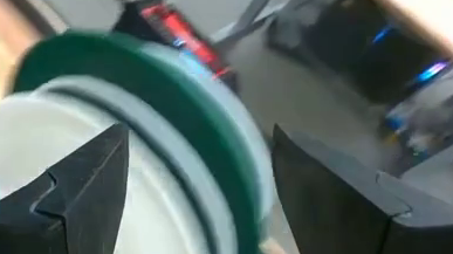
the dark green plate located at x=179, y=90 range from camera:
0.23m
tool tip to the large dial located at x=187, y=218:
no large dial visible
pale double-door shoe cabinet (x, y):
not found
